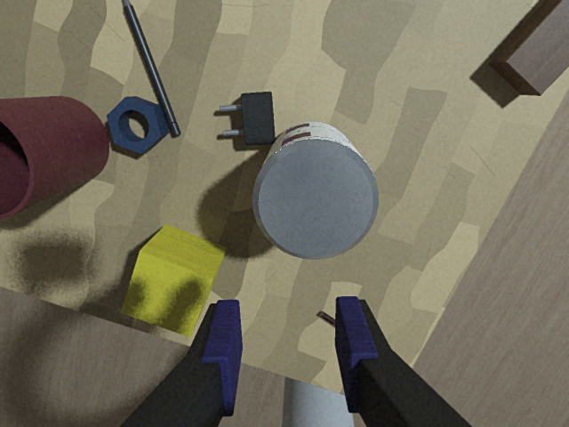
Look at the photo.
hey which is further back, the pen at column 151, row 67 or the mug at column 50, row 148 pen
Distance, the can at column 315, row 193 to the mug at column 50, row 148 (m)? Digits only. 0.176
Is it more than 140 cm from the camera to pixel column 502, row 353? no
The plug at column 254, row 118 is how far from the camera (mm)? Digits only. 294
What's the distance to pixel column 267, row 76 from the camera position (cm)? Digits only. 30.6
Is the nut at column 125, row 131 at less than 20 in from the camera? yes
